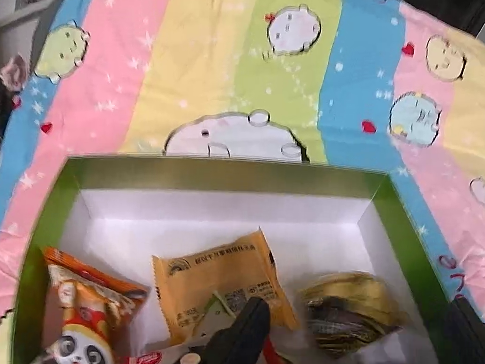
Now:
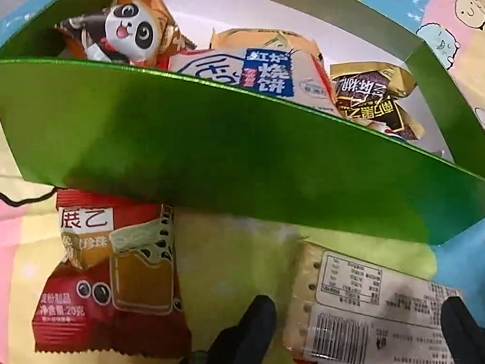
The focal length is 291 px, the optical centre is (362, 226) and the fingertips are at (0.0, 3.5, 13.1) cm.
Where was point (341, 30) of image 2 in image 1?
[289, 197]
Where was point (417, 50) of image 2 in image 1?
[383, 190]
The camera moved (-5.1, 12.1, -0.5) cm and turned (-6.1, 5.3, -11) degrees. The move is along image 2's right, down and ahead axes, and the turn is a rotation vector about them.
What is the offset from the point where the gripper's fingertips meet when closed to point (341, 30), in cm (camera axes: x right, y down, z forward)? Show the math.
Same point in image 1: (289, 197)
Lens distortion: too large to triangulate
Estimated depth ≈ 22.4 cm
Right of the camera ≈ -1.9 cm
Down from the camera ≈ -18.2 cm
Offset = (right, down, depth) − fingertips = (-1.9, -18.2, 22.4) − (0.0, 3.5, 13.1) = (-1.9, -21.7, 9.3) cm
Between the fingers? no
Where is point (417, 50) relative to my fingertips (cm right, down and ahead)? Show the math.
Same point in image 1: (383, 190)
Lens distortion: too large to triangulate
Estimated depth ≈ 25.1 cm
Right of the camera ≈ 5.6 cm
Down from the camera ≈ -17.9 cm
Offset = (right, down, depth) − fingertips = (5.6, -17.9, 25.1) − (0.0, 3.5, 13.1) = (5.6, -21.4, 12.0) cm
Between the fingers? no
